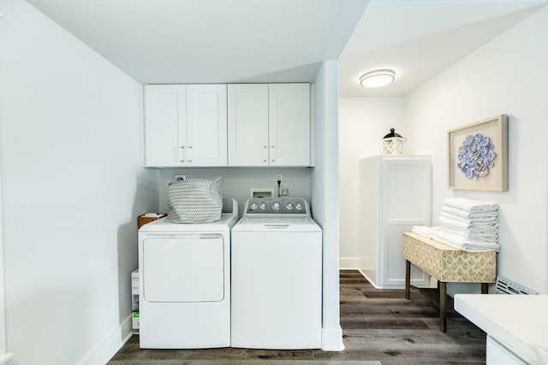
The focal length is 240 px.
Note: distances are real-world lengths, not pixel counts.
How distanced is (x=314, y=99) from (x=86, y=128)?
179 centimetres

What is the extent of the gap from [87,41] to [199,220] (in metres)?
1.40

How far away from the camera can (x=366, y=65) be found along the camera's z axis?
7.84 feet

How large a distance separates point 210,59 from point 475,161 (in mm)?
2397

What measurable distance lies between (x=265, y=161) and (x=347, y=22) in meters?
1.27

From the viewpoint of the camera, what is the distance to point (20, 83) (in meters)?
1.17

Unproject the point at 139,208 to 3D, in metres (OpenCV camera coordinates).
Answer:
(-1.24, 0.25, 2.20)

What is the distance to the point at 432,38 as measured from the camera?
1.93 m

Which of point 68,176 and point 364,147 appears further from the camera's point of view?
point 364,147

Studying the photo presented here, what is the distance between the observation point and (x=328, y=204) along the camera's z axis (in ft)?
5.99

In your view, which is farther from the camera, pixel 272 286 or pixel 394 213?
pixel 394 213

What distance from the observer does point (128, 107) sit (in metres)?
2.03

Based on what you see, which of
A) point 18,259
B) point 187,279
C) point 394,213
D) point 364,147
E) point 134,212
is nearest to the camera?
point 18,259

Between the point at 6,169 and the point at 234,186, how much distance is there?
175 cm

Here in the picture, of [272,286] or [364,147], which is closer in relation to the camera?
[272,286]

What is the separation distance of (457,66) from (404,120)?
3.09ft

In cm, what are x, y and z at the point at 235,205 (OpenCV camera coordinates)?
(-39, 23, 238)

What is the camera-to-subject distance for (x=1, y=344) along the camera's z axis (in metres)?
1.06

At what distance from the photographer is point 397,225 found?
274 centimetres

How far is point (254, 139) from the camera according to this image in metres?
2.27

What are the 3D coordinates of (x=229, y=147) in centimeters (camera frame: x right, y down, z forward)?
(-43, -34, 227)

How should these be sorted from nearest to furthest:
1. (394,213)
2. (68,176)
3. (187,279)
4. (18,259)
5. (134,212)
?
(18,259) → (68,176) → (187,279) → (134,212) → (394,213)

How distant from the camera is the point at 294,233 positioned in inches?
69.8
